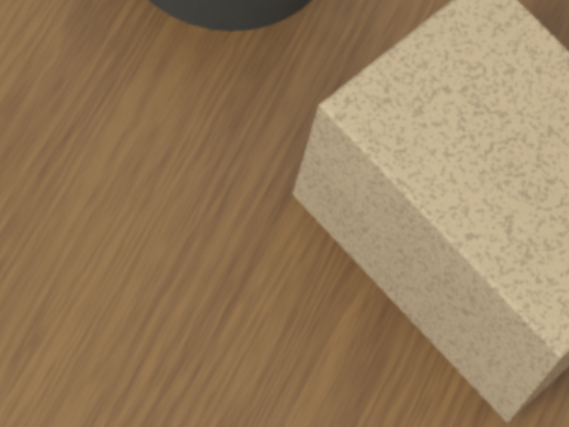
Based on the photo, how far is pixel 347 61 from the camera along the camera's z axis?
48.4 centimetres

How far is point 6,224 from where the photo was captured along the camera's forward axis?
1.503ft

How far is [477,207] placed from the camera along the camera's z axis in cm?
41.2

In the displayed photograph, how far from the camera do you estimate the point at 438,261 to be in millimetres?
421

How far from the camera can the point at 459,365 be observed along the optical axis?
453 millimetres

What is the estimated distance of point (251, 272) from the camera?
460 millimetres

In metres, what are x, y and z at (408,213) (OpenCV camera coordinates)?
(0.028, 0.000, 0.417)

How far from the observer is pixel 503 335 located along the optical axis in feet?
1.374

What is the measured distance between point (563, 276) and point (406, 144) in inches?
1.82

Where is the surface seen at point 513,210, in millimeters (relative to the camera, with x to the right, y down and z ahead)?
(51, -1, 412)

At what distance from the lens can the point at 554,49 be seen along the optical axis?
0.429 m
